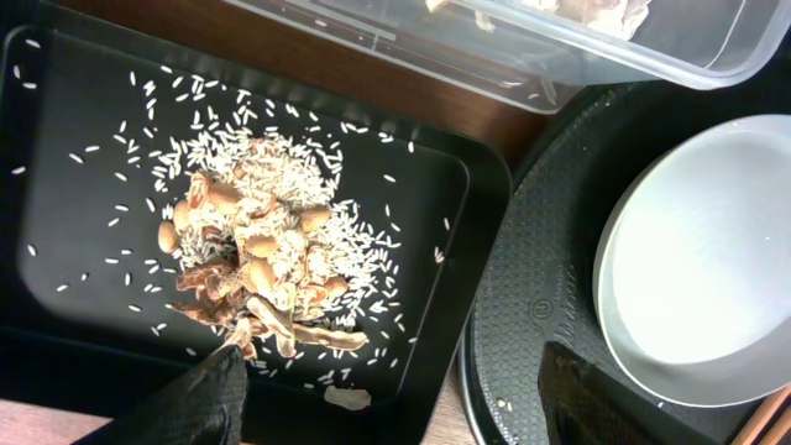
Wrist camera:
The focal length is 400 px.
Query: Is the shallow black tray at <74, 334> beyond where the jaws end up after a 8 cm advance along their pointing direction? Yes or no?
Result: yes
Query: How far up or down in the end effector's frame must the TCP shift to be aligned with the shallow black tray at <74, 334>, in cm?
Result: down by 8.7 cm
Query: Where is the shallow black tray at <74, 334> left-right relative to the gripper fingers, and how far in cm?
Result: left by 18.7 cm
